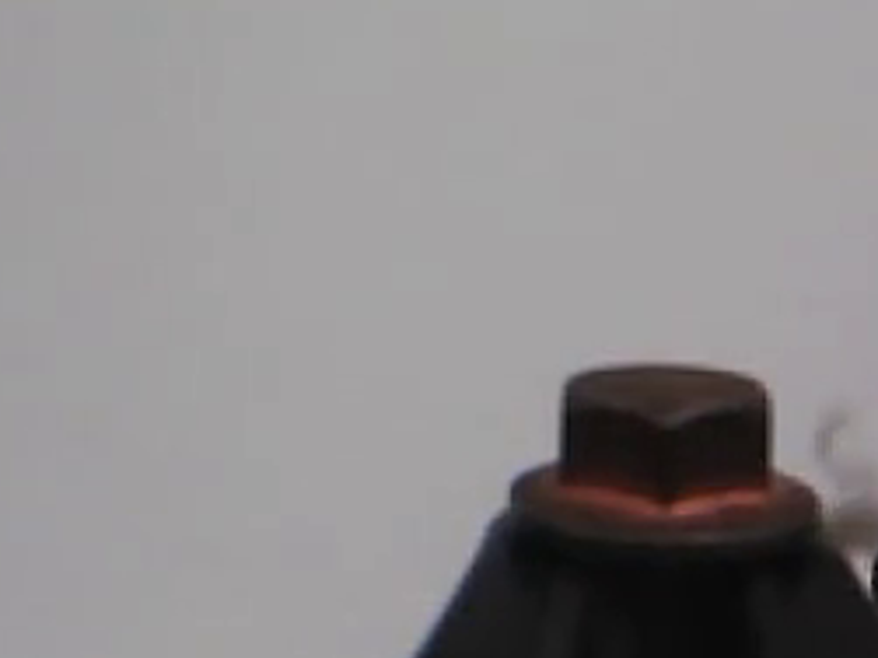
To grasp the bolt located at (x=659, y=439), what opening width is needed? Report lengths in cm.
1.3 cm
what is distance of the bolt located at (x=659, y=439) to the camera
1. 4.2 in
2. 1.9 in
1.
